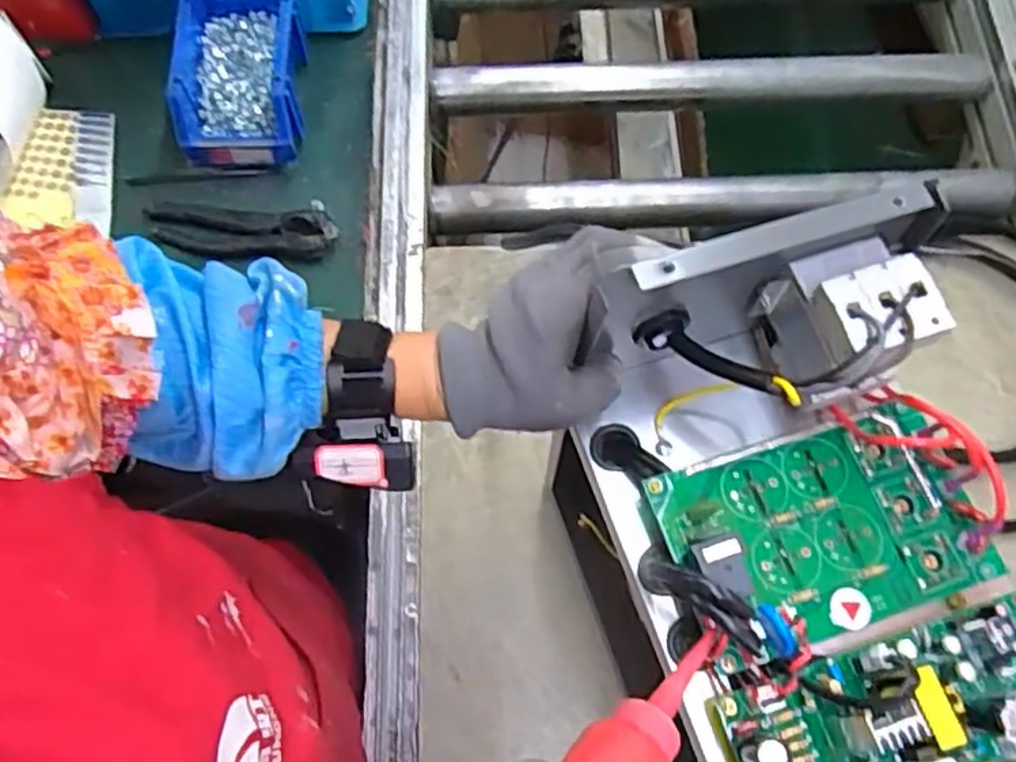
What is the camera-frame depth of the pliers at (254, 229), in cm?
67.8
